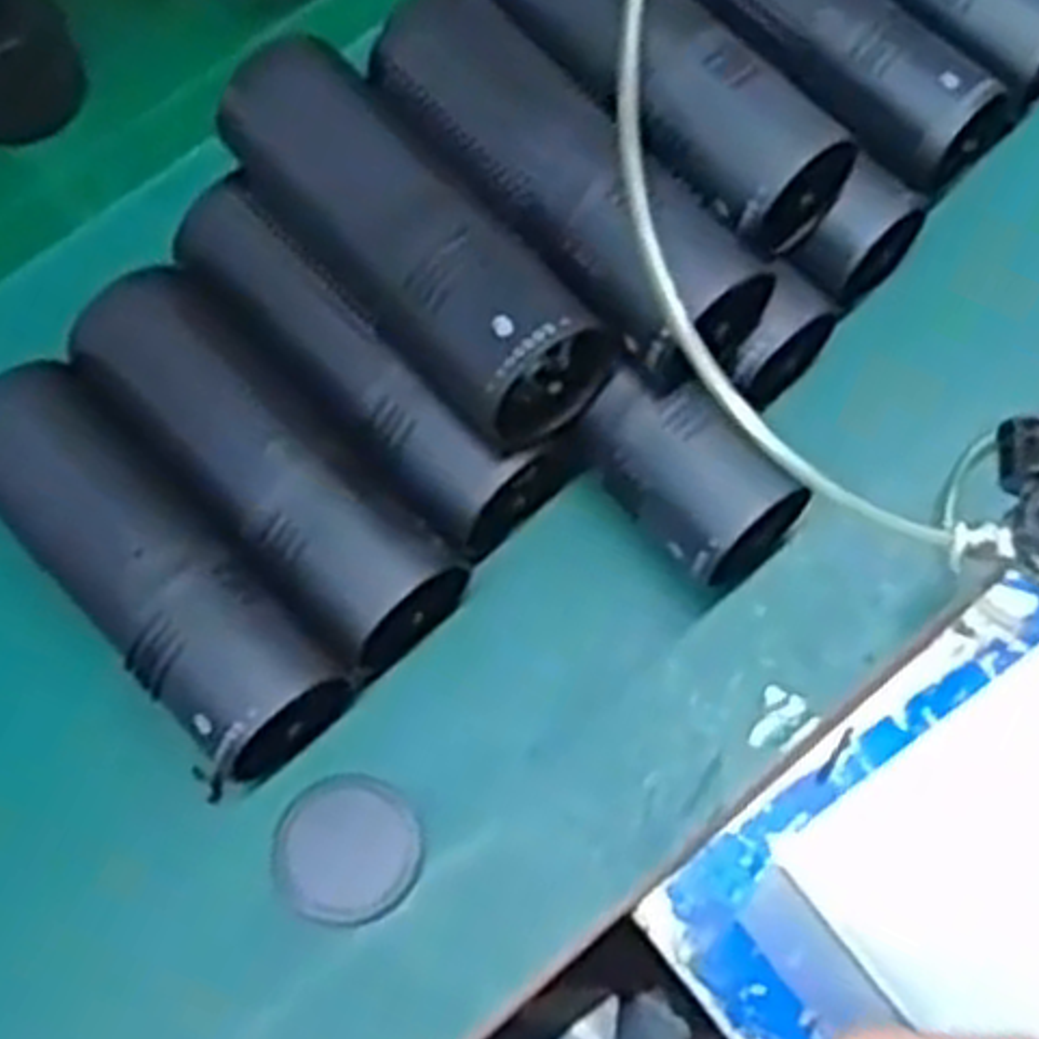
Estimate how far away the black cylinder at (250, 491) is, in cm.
58.6
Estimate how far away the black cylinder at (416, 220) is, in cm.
56.1
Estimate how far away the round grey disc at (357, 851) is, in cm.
56.3
